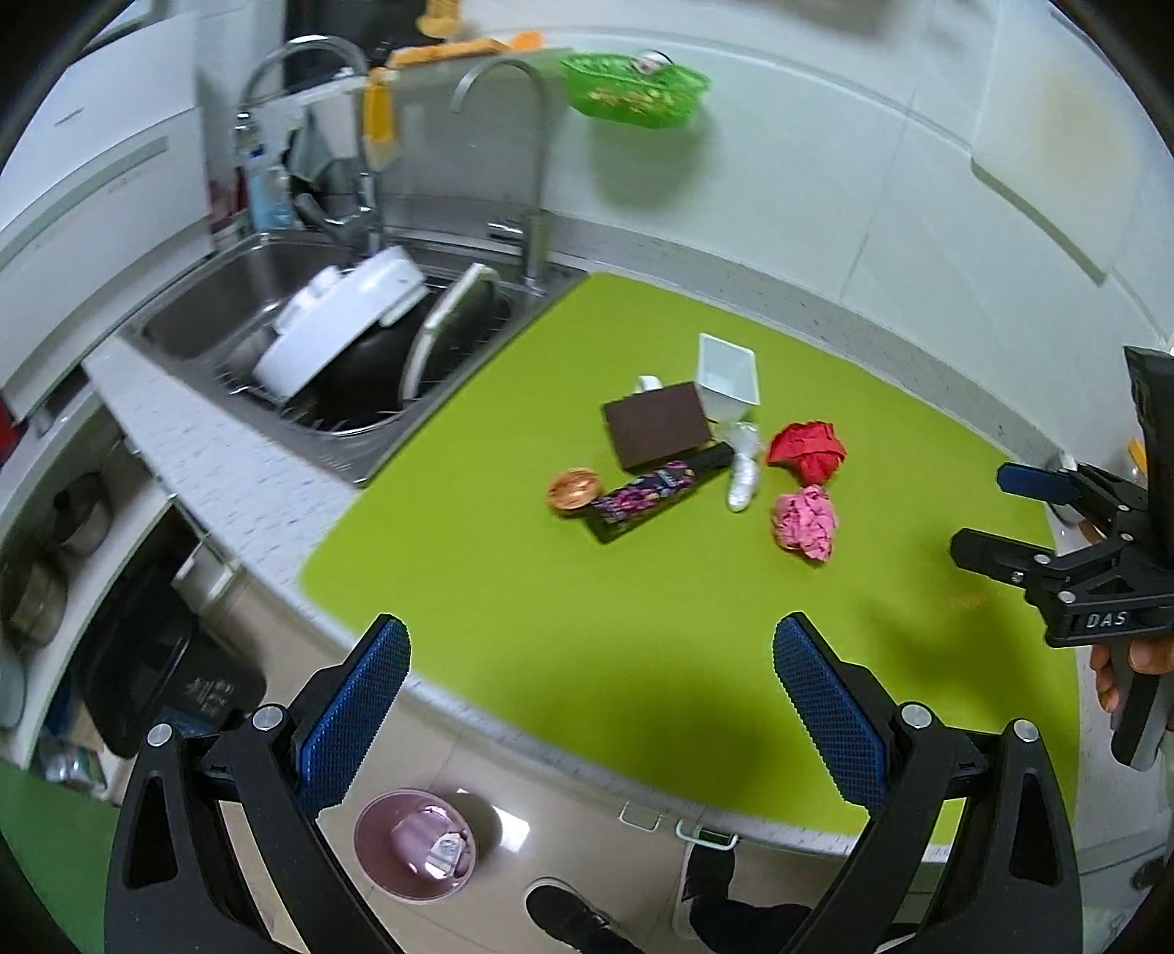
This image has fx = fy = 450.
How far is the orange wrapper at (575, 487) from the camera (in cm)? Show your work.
Physical size ≈ 3.9 cm
Endpoints: (547, 504), (598, 475)
Size in pixels = sqrt((598 - 547)^2 + (504 - 475)^2) = 59 px
Distance = focal length * physical size / size in pixels = 450 * 3.9 / 59 = 29.7 cm
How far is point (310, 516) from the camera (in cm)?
27.0
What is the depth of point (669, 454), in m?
0.318
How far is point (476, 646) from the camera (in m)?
0.234
